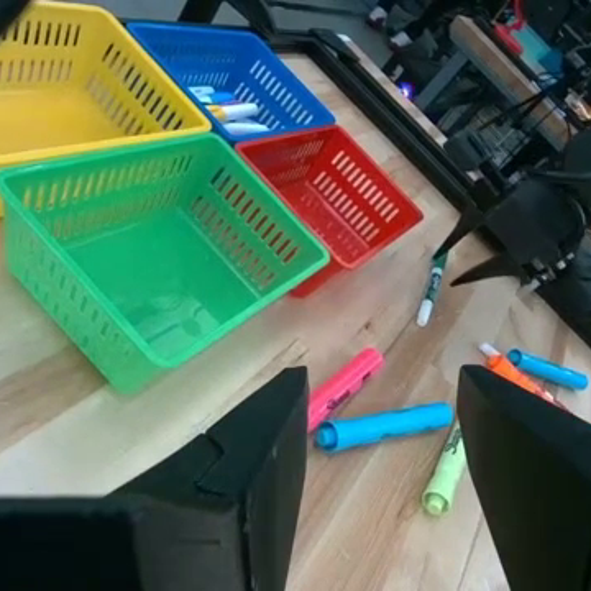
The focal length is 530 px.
For someone facing the lens head-on, which arm, right or left, could reach the green marker at (437, 499) without crossing their body? -> Left
Swinging the camera right or left would put the green marker at (437, 499) farther from the centre of view. Which is it? -> Left
